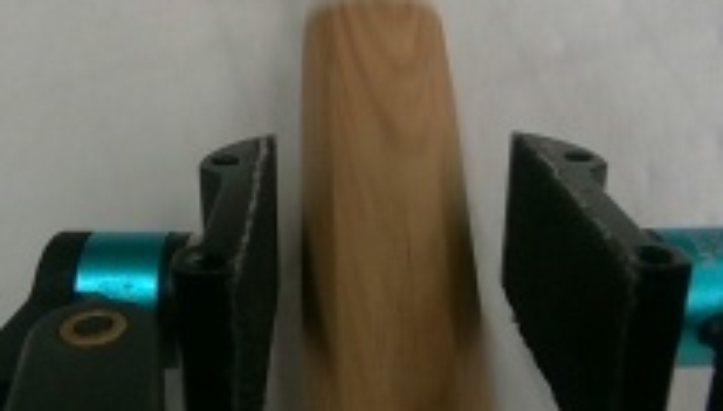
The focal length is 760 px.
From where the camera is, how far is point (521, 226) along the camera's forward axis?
0.092 metres

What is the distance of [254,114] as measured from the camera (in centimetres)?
12.5

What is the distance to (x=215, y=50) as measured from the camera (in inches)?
5.06

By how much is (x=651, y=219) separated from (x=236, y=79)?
71 mm

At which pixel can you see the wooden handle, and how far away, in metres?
[387,331], 0.087 metres

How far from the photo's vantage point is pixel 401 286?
9.0cm

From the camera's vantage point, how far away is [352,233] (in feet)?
0.303

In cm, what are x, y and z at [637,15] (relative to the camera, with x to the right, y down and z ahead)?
(4.9, -3.4, 13.9)

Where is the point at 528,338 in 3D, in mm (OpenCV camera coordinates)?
(19, 16, 92)

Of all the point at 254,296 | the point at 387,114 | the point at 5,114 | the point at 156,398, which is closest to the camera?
the point at 156,398

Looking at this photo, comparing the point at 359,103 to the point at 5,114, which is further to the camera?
the point at 5,114

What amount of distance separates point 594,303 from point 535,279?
13 millimetres

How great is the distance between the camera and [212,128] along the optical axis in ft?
0.403

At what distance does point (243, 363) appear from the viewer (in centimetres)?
7.0

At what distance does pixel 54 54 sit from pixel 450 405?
8.9 cm

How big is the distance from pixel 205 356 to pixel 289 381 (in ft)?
0.105

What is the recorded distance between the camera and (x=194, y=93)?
125mm

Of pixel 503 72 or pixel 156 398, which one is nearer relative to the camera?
pixel 156 398
